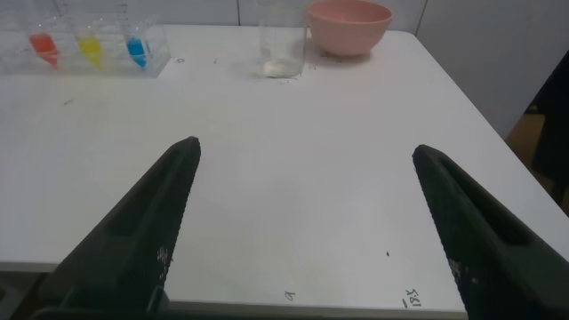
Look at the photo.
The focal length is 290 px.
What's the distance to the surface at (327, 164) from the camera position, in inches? 12.5 inches.
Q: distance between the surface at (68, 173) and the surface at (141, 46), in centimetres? 23.5 centimetres.
